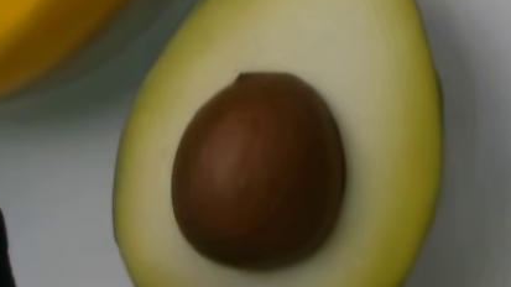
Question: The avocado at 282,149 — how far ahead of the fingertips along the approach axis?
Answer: about 0.4 inches

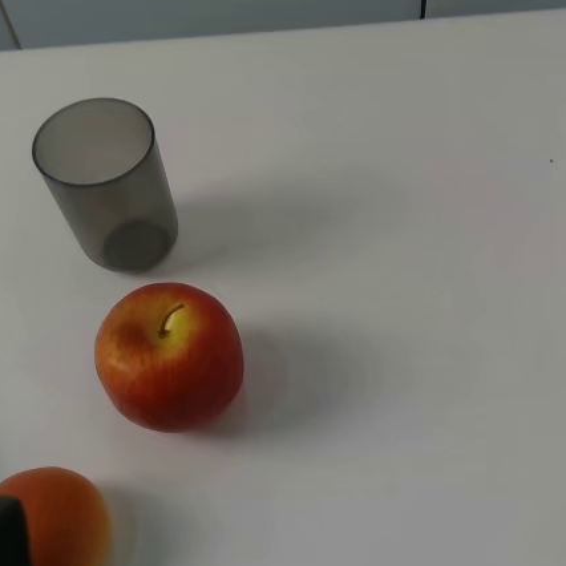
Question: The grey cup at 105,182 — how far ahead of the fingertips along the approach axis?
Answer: about 13.1 inches

